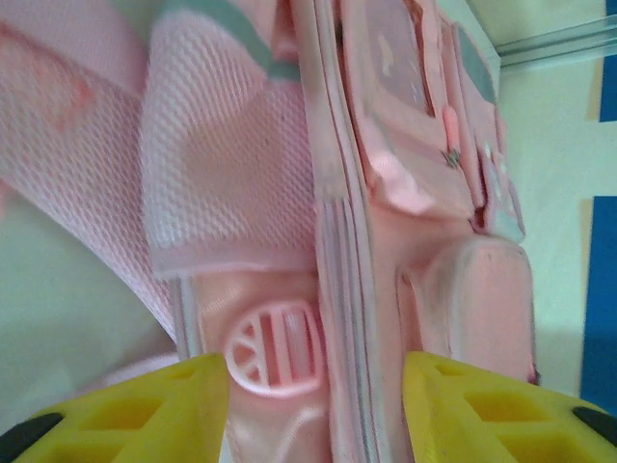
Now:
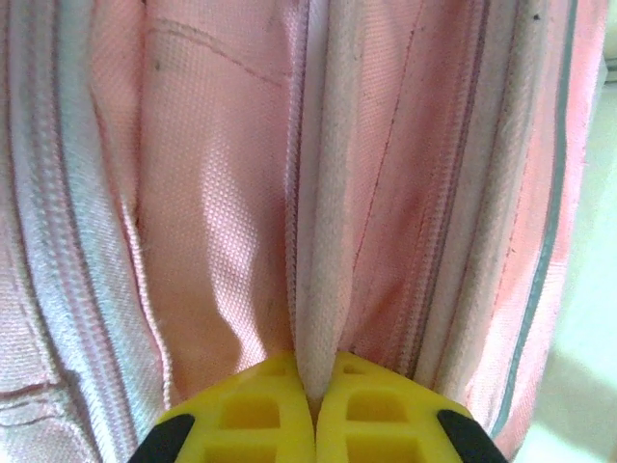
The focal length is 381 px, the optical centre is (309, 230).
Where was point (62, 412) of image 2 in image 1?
out of view
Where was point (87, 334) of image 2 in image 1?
out of view
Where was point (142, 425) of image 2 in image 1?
out of view
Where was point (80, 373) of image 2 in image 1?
out of view
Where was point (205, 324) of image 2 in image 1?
out of view
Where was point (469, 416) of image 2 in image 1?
on the gripper
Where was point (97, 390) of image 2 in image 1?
out of view
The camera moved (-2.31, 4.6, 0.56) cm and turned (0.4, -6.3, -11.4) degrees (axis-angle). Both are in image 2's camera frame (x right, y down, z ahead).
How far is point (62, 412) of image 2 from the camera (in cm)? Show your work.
In image 1: out of view, so can't triangulate
Estimated depth ≈ 8.9 cm
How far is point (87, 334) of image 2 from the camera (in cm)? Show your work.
In image 1: out of view, so can't triangulate
Estimated depth ≈ 8.4 cm
